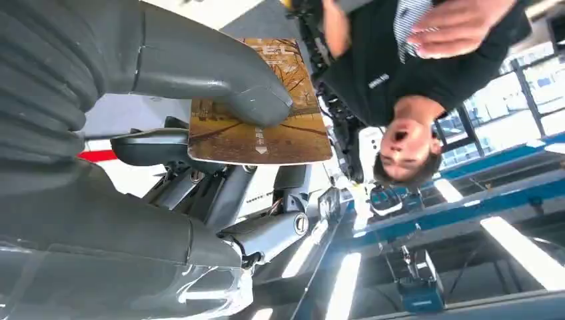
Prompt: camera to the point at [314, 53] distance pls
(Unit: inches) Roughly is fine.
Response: 86in.

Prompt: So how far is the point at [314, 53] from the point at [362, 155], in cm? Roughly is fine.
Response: 87cm.

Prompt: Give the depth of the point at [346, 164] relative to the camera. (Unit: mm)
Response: 2019mm.

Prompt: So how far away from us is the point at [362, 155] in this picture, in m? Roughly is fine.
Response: 1.99m.

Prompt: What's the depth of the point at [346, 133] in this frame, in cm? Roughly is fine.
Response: 204cm.

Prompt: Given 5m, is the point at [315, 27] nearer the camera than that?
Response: Yes.

